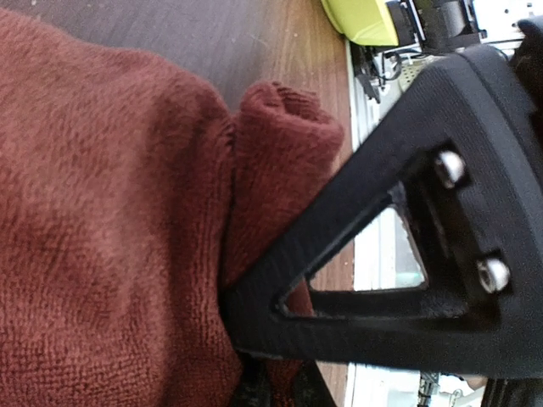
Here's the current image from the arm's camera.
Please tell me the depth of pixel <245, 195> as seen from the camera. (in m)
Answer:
That's 0.075 m.
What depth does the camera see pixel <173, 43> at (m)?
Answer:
Somewhere near 0.080 m.
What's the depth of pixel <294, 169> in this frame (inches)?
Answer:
Roughly 2.9 in.
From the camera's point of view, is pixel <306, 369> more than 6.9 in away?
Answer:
no
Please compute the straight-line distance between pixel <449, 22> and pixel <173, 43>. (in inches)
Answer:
Around 11.8 in.
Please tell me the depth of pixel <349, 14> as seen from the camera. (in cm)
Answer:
About 20.7 cm from the camera.
